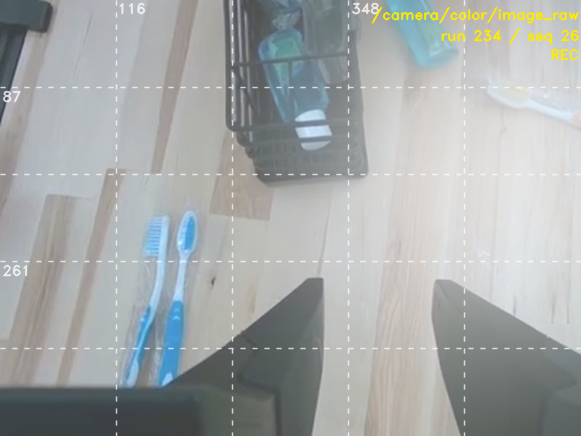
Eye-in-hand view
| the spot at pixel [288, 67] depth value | 32cm |
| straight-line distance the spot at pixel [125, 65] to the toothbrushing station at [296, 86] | 16cm |
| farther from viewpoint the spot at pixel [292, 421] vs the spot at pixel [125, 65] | the spot at pixel [125, 65] |
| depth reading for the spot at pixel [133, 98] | 37cm |
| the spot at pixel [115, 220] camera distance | 35cm |
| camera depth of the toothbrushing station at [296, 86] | 32cm |
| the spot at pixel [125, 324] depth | 34cm |
